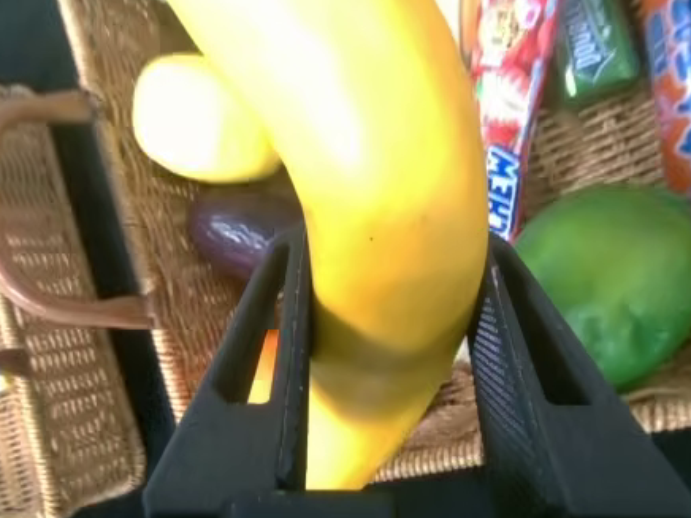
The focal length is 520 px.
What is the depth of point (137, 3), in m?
0.293
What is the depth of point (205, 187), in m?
0.276
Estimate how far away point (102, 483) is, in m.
0.310
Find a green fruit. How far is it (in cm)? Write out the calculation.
Position in the image: (615, 251)
Edge pixels: (577, 192), (682, 341)
Apparent size = √((682 - 577)² + (341 - 192)²) = 182 px
True size ≈ 5.8 cm
Depth = focal length · true size / apparent size = 520 · 5.8 / 182 = 16.6 cm
